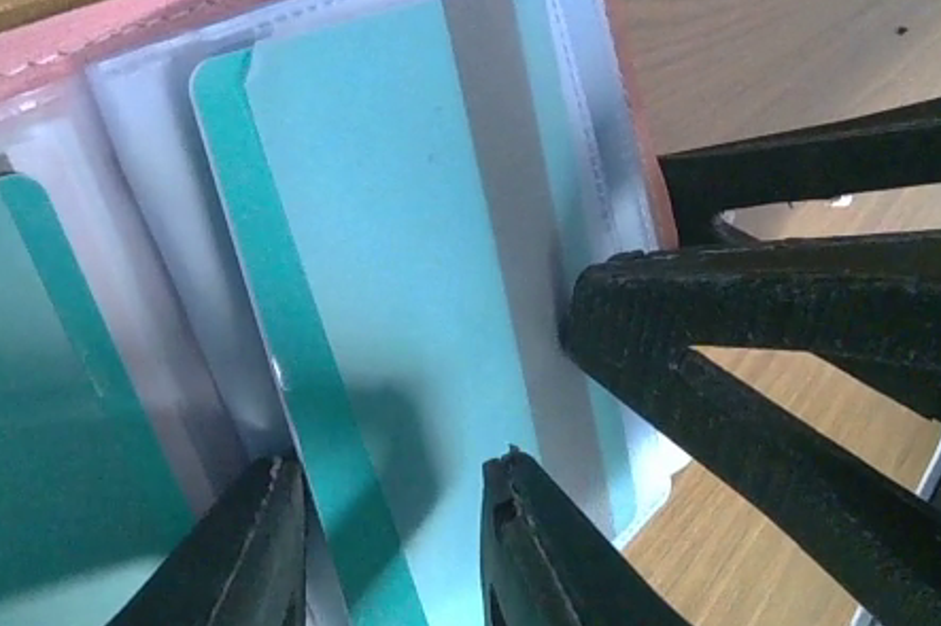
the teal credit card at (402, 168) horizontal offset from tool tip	right: 1 millimetre
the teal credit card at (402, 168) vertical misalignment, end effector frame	up: 34 millimetres
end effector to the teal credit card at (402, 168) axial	20 millimetres
